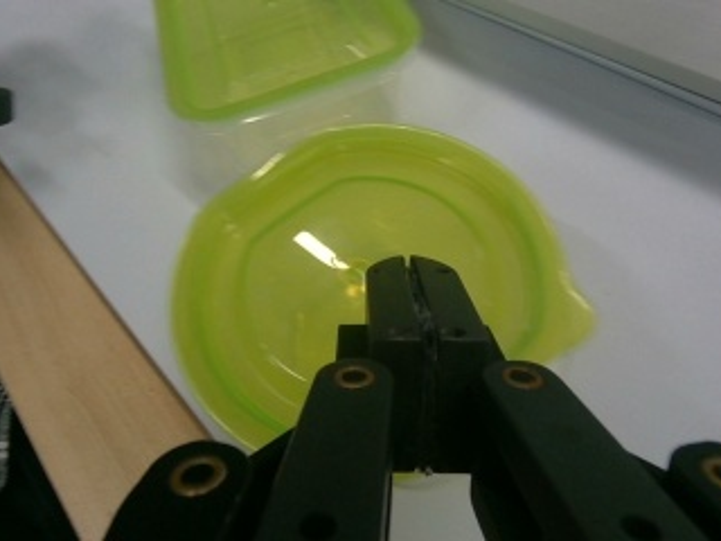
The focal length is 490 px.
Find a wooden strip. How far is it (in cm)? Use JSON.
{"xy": [107, 415], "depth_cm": 19.2}
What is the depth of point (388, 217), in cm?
15.6
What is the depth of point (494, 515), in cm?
6.8
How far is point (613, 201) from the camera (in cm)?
20.4
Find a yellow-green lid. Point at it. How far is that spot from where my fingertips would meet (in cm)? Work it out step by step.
Where the fingertips would meet: at (405, 298), depth ≈ 11.2 cm
Yellow-green lid: at (379, 192), depth ≈ 15.5 cm
Forward = object depth − fingertip depth = 15.5 − 11.2 = 4.3 cm
Right of the fingertips ≈ -0.5 cm
Down from the fingertips ≈ -3.1 cm
Distance = √(forward² + right² + down²) = √(4.3² + (-0.5)² + (-3.1)²) = 5.3 cm
